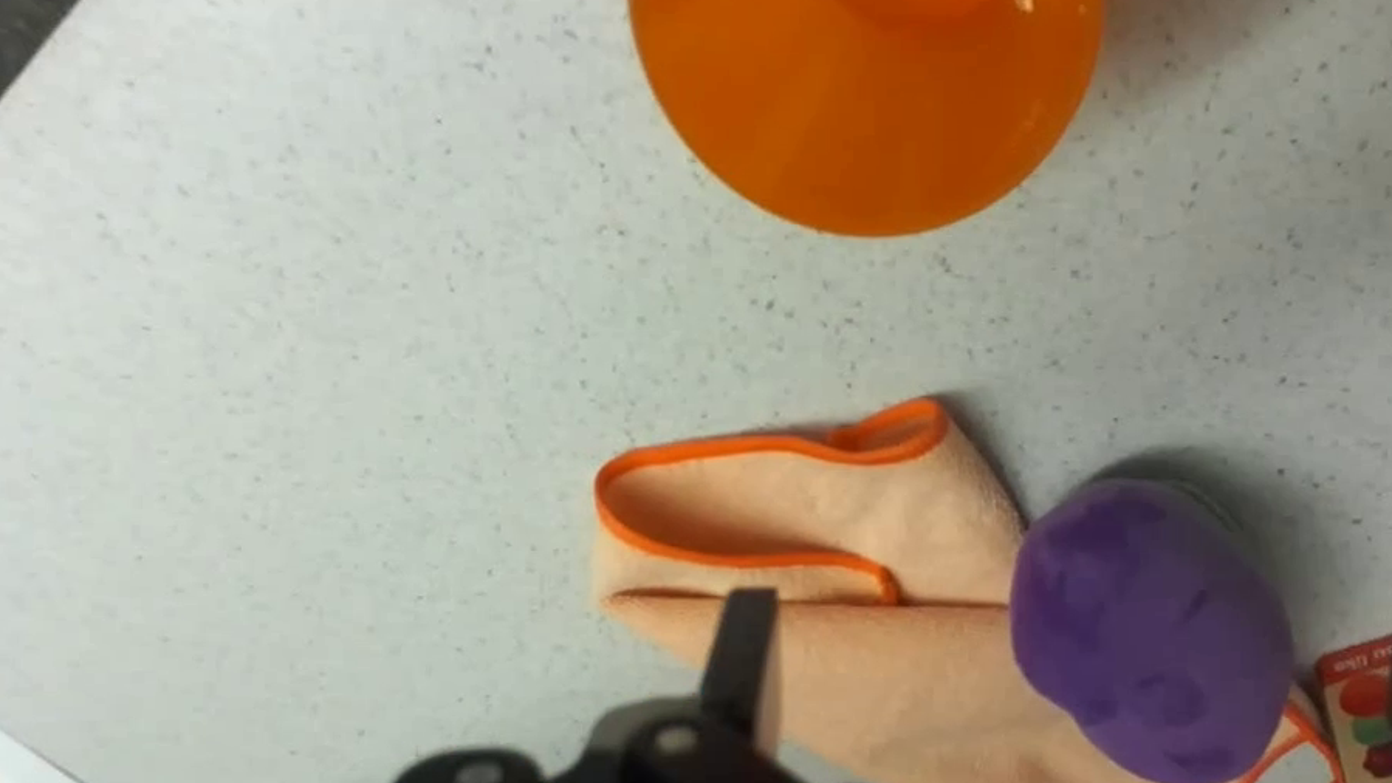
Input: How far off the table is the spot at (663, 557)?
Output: Its height is 0.029 meters.
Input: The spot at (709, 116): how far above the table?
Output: It's 0.074 meters up.
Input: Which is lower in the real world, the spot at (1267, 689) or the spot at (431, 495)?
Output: The spot at (431, 495) is lower.
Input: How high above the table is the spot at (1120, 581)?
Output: It's 0.055 meters up.
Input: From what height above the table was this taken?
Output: The camera is at 0.266 meters.
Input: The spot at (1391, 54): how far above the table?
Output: It's 0.000 meters up.
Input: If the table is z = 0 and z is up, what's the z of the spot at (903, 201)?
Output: It's 0.077 meters up.
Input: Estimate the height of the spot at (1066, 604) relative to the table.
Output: It's 0.057 meters up.
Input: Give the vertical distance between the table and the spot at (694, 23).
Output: It's 0.066 meters up.
